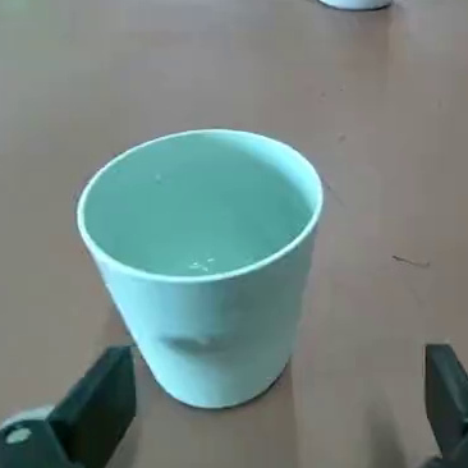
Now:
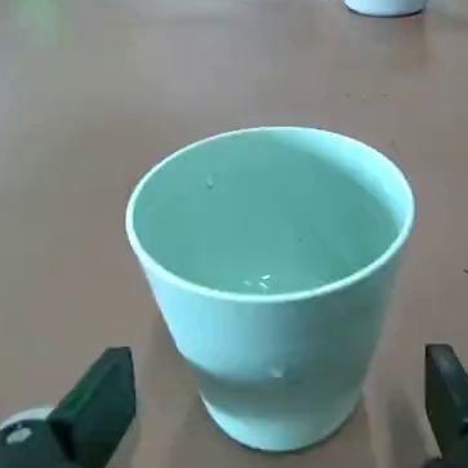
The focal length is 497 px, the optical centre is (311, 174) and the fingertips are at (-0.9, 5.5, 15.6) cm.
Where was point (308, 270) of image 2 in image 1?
[240, 253]
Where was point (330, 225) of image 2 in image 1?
[263, 214]
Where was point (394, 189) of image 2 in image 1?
[308, 184]
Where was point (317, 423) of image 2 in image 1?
[246, 385]
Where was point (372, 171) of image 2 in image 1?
[292, 169]
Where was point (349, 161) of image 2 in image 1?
[275, 160]
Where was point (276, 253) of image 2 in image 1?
[216, 238]
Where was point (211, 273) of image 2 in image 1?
[155, 258]
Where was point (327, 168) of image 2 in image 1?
[258, 165]
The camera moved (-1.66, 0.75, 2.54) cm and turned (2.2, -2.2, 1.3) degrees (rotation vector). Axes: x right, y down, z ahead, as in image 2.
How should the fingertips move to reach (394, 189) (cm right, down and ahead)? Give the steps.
Match in image 1: (308, 184)
Lens distortion: small
With the camera's turn undone = (308, 184) rotated by (-2.2, 2.2, -1.3) degrees = (328, 203)
Disparity in x = 328 - 394 = -66 px
Pixels from centre = 328 - 311 = 17 px
Depth = (focal length * move right - pixels from centre * move ahead) / disparity = (497 * (-1.66) - 17 * 2.54) / (-66) = (-825.02 - 43.18) / (-66) = -868.2 / (-66) = 13.2 cm
Right of the camera = (x - centre x) * depth / focal length = (394 - 311) * 13.2 / 497 = 2.2 cm
Down from the camera = (y - centre y) * depth / focal length = (189 - 174) * 13.2 / 497 = 0.4 cm
Offset = (right, down, depth) - fingertips = (2.2, 0.4, 13.2) - (-0.9, 5.5, 15.6) = (3.1, -5.1, -2.4) cm
Is that point where the fingertips would close? no
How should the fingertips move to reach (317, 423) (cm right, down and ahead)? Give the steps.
Match in image 1: (246, 385)
Lens distortion: small
With the camera's turn undone = (246, 385) rotated by (-2.2, 2.2, -1.3) degrees = (269, 408)
Disparity in x = 269 - 317 = -48 px
Pixels from centre = 269 - 311 = -42 px
Depth = (focal length * move right - pixels from centre * move ahead) / disparity = (497 * (-1.66) - (-42) * 2.54) / (-48) = (-825.02 - (-106.68)) / (-48) = -718.34 / (-48) = 15.0 cm
Right of the camera = (x - centre x) * depth / focal length = (317 - 311) * 15.0 / 497 = 0.2 cm
Down from the camera = (y - centre y) * depth / focal length = (423 - 174) * 15.0 / 497 = 7.5 cm
Offset = (right, down, depth) - fingertips = (0.2, 7.5, 15.0) - (-0.9, 5.5, 15.6) = (1.1, 2.0, -0.6) cm
Is that point where the fingertips would close? no
